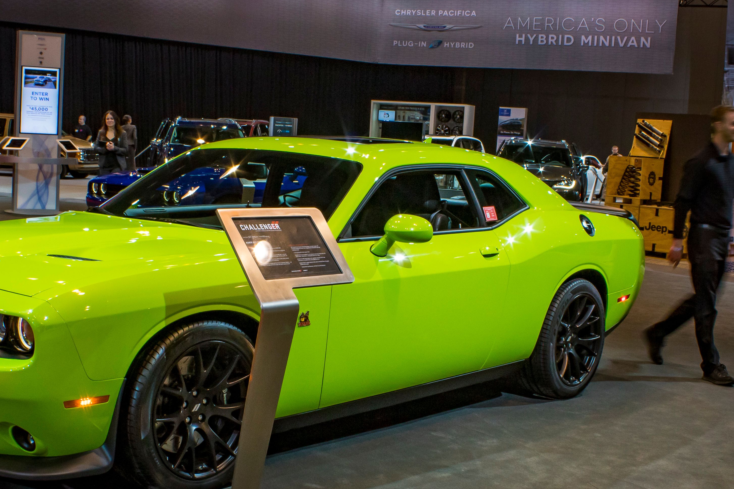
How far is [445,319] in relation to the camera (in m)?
4.56

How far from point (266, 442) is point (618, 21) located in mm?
23444

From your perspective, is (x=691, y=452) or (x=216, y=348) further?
(x=691, y=452)

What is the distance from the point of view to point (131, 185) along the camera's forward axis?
15.4 feet

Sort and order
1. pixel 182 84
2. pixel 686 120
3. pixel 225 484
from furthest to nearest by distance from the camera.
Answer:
pixel 182 84
pixel 686 120
pixel 225 484

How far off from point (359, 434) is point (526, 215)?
58.9 inches

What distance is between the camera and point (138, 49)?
85.9 ft

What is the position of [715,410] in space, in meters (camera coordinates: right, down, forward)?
(1.99, 0.96, 5.63)

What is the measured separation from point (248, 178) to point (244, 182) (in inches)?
2.6

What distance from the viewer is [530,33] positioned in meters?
25.9

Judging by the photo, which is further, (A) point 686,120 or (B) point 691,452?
(A) point 686,120

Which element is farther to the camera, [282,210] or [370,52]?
[370,52]

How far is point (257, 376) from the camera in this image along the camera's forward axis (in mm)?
3264

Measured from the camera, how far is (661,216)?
13.4 metres

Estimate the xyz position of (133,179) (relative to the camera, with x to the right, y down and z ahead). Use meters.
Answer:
(-2.97, -0.82, 12.24)

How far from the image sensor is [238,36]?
26.2 metres

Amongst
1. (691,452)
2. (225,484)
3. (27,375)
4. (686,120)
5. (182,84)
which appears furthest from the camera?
(182,84)

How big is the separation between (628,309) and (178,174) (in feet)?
9.73

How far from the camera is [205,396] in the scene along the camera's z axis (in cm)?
364

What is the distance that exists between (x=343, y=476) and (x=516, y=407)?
5.24ft

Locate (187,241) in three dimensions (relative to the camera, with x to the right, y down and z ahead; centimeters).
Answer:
(-73, -1, 390)

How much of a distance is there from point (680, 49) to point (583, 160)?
20.3 feet

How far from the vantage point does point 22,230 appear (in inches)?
161
